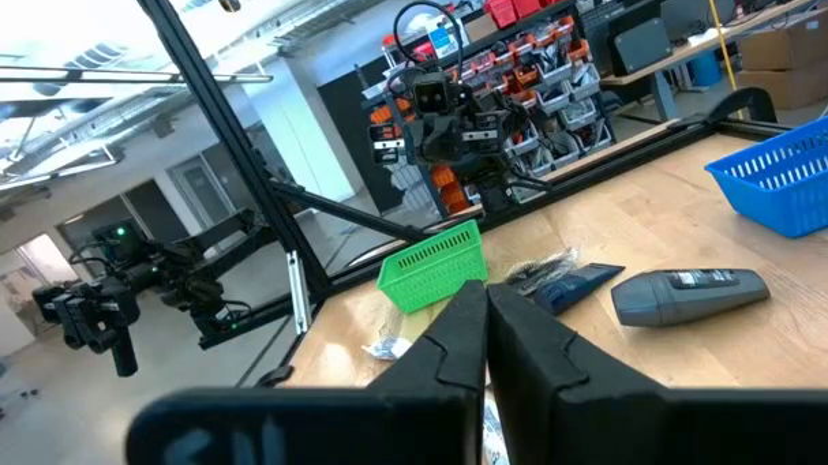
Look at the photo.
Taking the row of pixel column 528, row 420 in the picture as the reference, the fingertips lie above it.
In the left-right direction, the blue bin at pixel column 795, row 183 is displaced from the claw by 0.285 metres to the right.
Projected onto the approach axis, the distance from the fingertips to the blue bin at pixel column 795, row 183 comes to 0.256 metres.
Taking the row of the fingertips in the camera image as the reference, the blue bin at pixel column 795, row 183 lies above it.
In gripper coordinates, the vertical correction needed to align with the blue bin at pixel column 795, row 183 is 0.041 metres down.
